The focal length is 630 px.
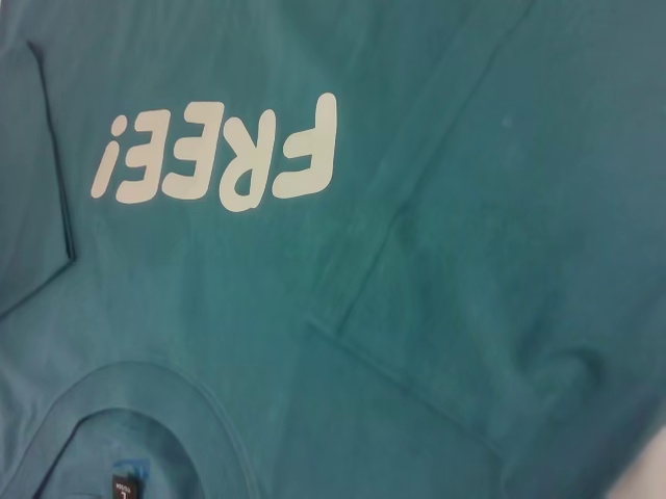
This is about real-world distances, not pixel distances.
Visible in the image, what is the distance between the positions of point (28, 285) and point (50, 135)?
0.333 ft

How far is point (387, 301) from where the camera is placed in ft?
0.827

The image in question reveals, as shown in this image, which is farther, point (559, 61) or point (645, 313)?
point (559, 61)

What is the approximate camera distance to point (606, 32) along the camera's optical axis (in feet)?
0.751

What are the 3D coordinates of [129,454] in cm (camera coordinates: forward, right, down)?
(31.1, -10.2, 9.9)

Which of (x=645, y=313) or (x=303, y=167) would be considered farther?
(x=303, y=167)

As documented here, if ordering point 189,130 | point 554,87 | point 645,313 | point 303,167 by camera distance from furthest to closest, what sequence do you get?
point 189,130 → point 303,167 → point 554,87 → point 645,313

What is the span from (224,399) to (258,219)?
85mm

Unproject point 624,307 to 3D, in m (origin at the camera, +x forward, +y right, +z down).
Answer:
(0.204, 0.092, 0.018)

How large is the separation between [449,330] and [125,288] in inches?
7.55

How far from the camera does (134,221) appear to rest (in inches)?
13.94

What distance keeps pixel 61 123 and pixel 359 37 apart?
23.0cm

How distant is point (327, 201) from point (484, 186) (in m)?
0.073

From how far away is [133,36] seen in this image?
15.66 inches

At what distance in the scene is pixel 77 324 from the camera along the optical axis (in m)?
0.360

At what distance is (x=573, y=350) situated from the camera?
209 mm

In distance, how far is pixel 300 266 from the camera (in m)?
0.281

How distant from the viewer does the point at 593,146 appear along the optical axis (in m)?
0.222

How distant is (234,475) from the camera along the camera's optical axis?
10.79 inches

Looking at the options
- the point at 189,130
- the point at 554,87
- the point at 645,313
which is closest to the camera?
the point at 645,313

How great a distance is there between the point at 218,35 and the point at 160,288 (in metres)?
0.143

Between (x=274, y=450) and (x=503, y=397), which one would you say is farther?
(x=274, y=450)

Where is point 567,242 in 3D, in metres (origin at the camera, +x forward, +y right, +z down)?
(0.219, 0.079, -0.003)
